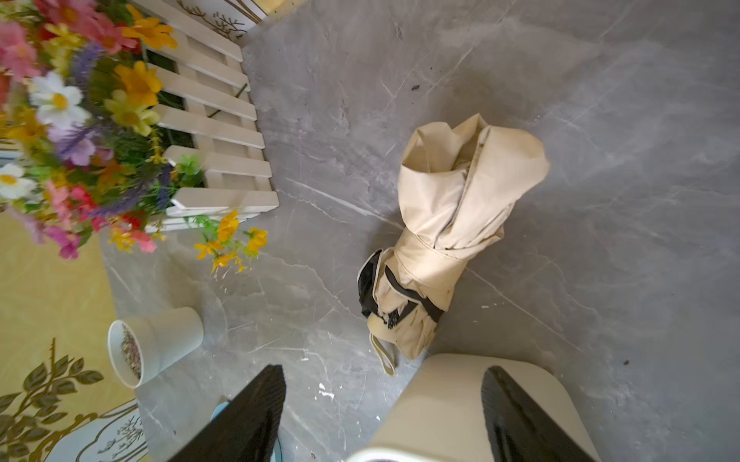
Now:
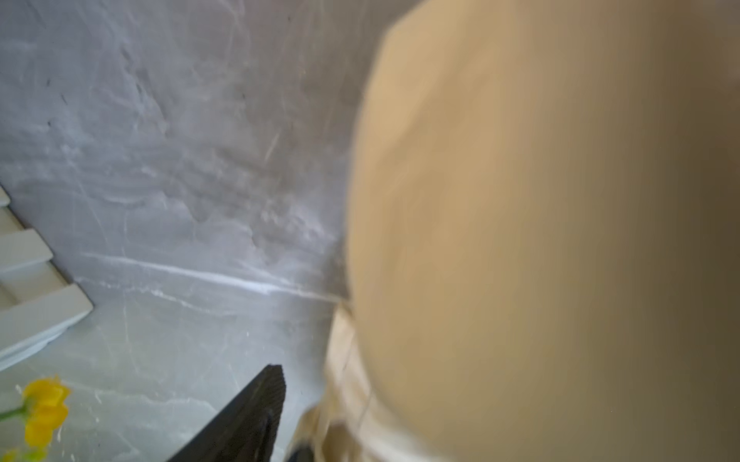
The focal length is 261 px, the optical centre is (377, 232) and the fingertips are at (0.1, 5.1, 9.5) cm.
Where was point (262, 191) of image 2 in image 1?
[380, 167]
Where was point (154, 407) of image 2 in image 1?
[285, 267]
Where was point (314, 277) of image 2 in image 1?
[390, 212]
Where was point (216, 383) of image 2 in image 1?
[323, 260]
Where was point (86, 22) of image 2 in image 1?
[331, 86]
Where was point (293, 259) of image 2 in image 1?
[383, 201]
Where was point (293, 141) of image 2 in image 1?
[399, 149]
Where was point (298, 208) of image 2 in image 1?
[393, 178]
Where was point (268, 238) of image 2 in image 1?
[375, 189]
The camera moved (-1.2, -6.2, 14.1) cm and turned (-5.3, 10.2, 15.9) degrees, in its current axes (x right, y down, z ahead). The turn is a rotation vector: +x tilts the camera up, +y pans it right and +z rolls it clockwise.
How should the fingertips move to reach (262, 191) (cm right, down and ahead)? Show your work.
Match in image 1: (380, 167)
Lens distortion: small
With the camera's turn undone = (380, 167) rotated by (5.3, -10.2, -15.9) degrees = (311, 148)
Parallax in x = 311 − 262 = 49 px
Pixels from centre = 311 − 377 = -66 px
Depth = (focal length × move right − pixels from centre × move ahead) / parallax = (261 × (-1.2) − (-66) × 14.1) / 49 = (-313.2 − (-930.6)) / 49 = 617.4 / 49 = 12.6 cm
Right of the camera = (x − centre x) × depth / focal length = (262 − 377) × 12.6 / 261 = -5.6 cm
Down from the camera = (y − centre y) × depth / focal length = (191 − 232) × 12.6 / 261 = -2.0 cm
From the fingertips = (right, down, depth) − fingertips = (-5.6, -2.0, 12.6) − (0.1, 5.1, 9.5) = (-5.7, -7.1, 3.1) cm
If I closed now, would that point be between the fingertips? no
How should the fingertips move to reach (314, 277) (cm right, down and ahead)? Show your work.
Match in image 1: (390, 212)
Lens distortion: small
With the camera's turn undone = (390, 212) rotated by (5.3, -10.2, -15.9) degrees = (334, 191)
Parallax in y = 191 − 277 = -86 px
Pixels from centre = 191 − 232 = -41 px
Depth = (focal length × move down − pixels from centre × move ahead) / parallax = (261 × (-6.2) − (-41) × 14.1) / (-86) = (-1618.2 − (-578.1)) / (-86) = -1040.1 / (-86) = 12.1 cm
Right of the camera = (x − centre x) × depth / focal length = (314 − 377) × 12.1 / 261 = -2.9 cm
Down from the camera = (y − centre y) × depth / focal length = (277 − 232) × 12.1 / 261 = 2.1 cm
From the fingertips = (right, down, depth) − fingertips = (-2.9, 2.1, 12.1) − (0.1, 5.1, 9.5) = (-3.0, -3.0, 2.6) cm
If I closed now, would that point be between the fingertips? no
